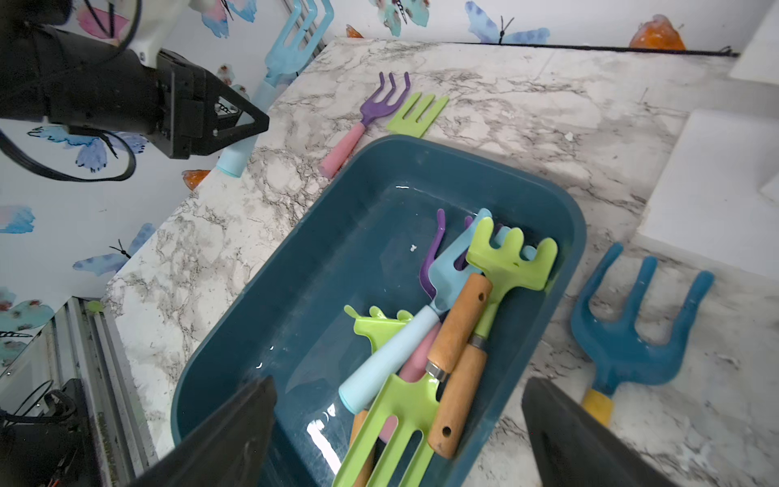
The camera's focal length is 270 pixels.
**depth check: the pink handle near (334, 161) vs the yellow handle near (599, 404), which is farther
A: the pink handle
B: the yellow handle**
A

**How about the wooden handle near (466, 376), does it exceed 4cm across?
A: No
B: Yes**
A

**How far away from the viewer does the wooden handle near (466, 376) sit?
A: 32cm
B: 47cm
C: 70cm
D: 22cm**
D

